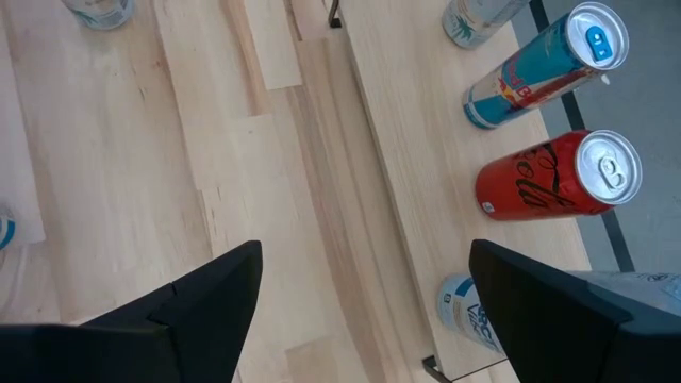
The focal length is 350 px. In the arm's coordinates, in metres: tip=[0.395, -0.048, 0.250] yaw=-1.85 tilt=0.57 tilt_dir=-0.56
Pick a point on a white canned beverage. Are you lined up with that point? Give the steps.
White canned beverage: pixel (460, 307)
Going straight down, the gripper lands at: (304, 256)
Error right in the image ≈ 0.127 m
Error up in the image ≈ -0.044 m
Image right, in the arm's axes = (cos(yaw), sin(yaw)) = (cos(-1.85), sin(-1.85)) = (-0.276, -0.961)
Image up, in the arm's axes = (-sin(yaw), cos(yaw)) = (0.961, -0.276)
Move = error right × image right + error up × image up = 0.127 × (-0.276, -0.961) + (-0.044) × (0.961, -0.276) = (-0.077, -0.110) m
Target = tip + move = (0.395, -0.048) + (-0.077, -0.110) = (0.318, -0.158) m
Length of the move = √((-0.077)² + (-0.110)²) = 0.134 m
Lined up (within 0.02 m)? 0.134 ≥ 0.02, so no
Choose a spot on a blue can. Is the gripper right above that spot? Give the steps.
Blue can: pixel (578, 49)
Going straight down, the gripper lands at: (304, 256)
Error right in the image ≈ 0.175 m
Error up in the image ≈ 0.143 m
Image right, in the arm's axes = (cos(yaw), sin(yaw)) = (cos(-1.85), sin(-1.85)) = (-0.276, -0.961)
Image up, in the arm's axes = (-sin(yaw), cos(yaw)) = (0.961, -0.276)
Move = error right × image right + error up × image up = 0.175 × (-0.276, -0.961) + 0.143 × (0.961, -0.276) = (0.089, -0.208) m
Target = tip + move = (0.395, -0.048) + (0.089, -0.208) = (0.484, -0.256) m
Length of the move = √(0.089² + (-0.208)²) = 0.226 m
Lined up (within 0.02 m)? 0.226 ≥ 0.02, so no
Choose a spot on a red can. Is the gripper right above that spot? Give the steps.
Red can: pixel (572, 176)
Going straight down, the gripper lands at: (304, 256)
Error right in the image ≈ 0.175 m
Error up in the image ≈ 0.055 m
Image right, in the arm's axes = (cos(yaw), sin(yaw)) = (cos(-1.85), sin(-1.85)) = (-0.276, -0.961)
Image up, in the arm's axes = (-sin(yaw), cos(yaw)) = (0.961, -0.276)
Move = error right × image right + error up × image up = 0.175 × (-0.276, -0.961) + 0.055 × (0.961, -0.276) = (0.005, -0.183) m
Target = tip + move = (0.395, -0.048) + (0.005, -0.183) = (0.400, -0.231) m
Length of the move = √(0.005² + (-0.183)²) = 0.183 m
Lined up (within 0.02 m)? 0.183 ≥ 0.02, so no
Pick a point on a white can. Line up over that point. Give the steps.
White can: pixel (474, 17)
Going straight down, the gripper lands at: (304, 256)
Error right in the image ≈ 0.153 m
Error up in the image ≈ 0.229 m
Image right, in the arm's axes = (cos(yaw), sin(yaw)) = (cos(-1.85), sin(-1.85)) = (-0.276, -0.961)
Image up, in the arm's axes = (-sin(yaw), cos(yaw)) = (0.961, -0.276)
Move = error right × image right + error up × image up = 0.153 × (-0.276, -0.961) + 0.229 × (0.961, -0.276) = (0.178, -0.210) m
Target = tip + move = (0.395, -0.048) + (0.178, -0.210) = (0.573, -0.258) m
Length of the move = √(0.178² + (-0.210)²) = 0.275 m
Lined up to begin with (within 0.02 m)? 0.275 ≥ 0.02, so no
